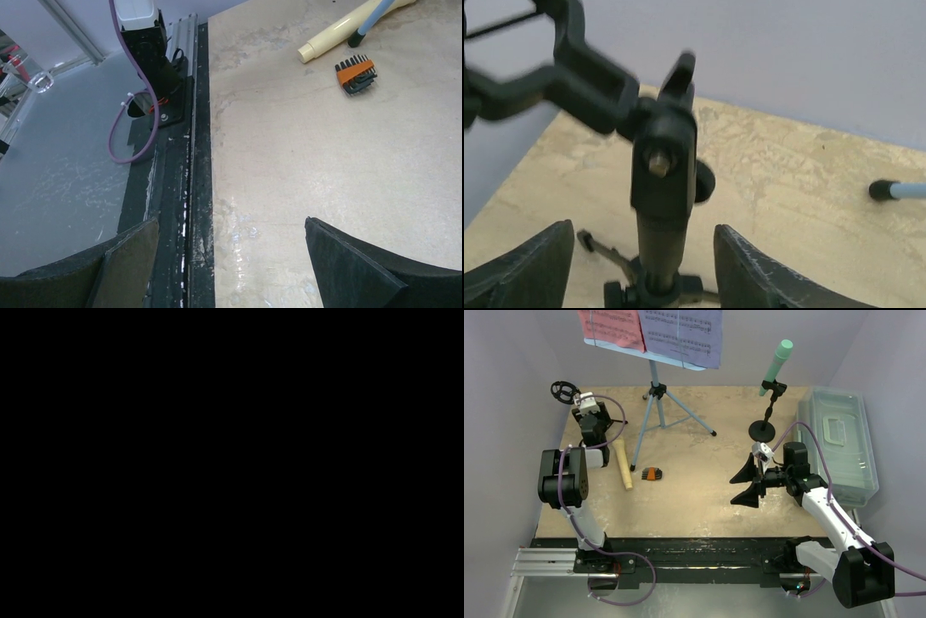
Please say distance from gripper finger tip until the small black microphone tripod near 662,164. No need to be exact.
Around 6 cm, I'd say.
